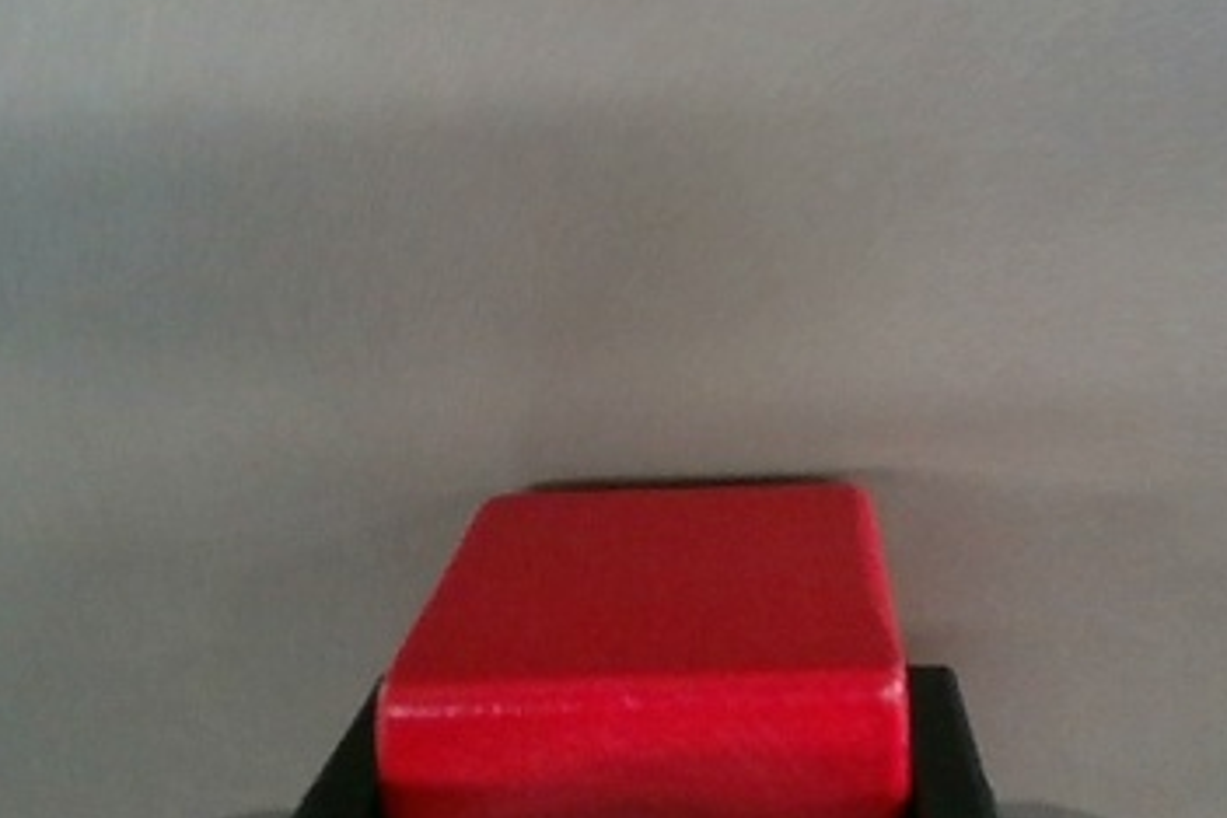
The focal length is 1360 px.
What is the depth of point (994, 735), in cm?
17.4
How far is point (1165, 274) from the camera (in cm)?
16.4
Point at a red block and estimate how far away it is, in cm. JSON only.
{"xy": [648, 683], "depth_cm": 11.9}
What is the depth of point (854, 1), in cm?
15.8
